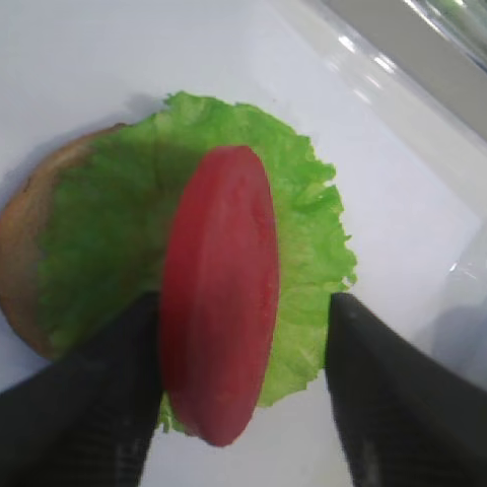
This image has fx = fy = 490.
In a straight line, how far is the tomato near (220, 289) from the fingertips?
Roughly 1.8 centimeters.
